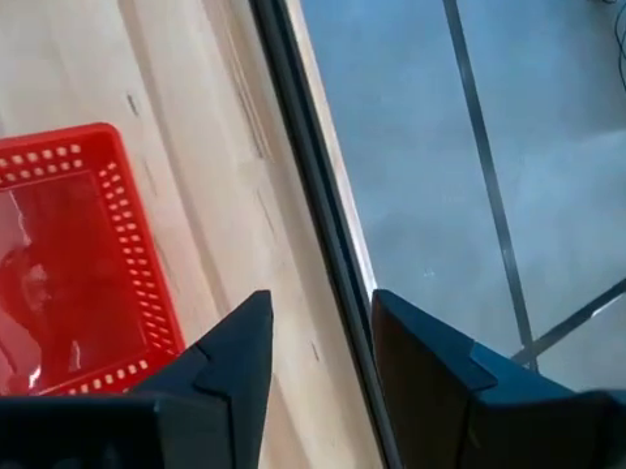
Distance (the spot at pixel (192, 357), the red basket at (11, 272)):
23.4 cm
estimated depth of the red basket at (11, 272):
23.8 cm
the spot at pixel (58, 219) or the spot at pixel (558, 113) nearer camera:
The spot at pixel (58, 219)
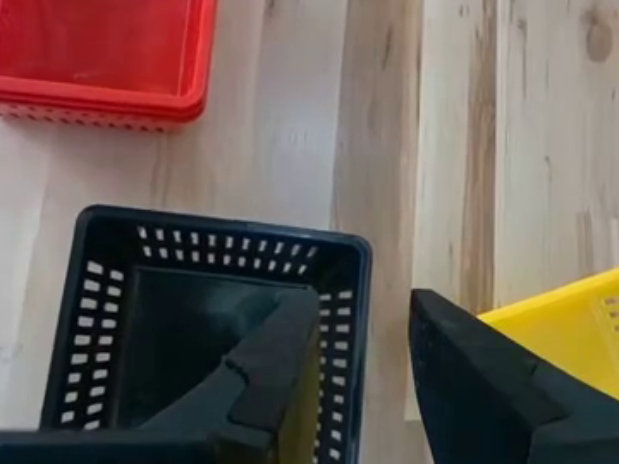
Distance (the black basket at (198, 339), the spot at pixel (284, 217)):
7.1 cm
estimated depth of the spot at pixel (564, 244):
29.9 cm
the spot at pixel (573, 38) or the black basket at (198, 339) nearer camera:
The black basket at (198, 339)
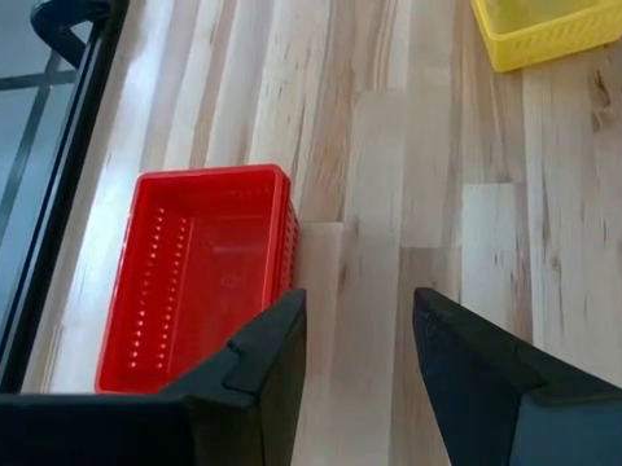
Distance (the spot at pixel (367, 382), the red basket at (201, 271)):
15.4 cm
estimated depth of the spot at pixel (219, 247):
34.1 cm
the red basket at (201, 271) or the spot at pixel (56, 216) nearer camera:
The red basket at (201, 271)
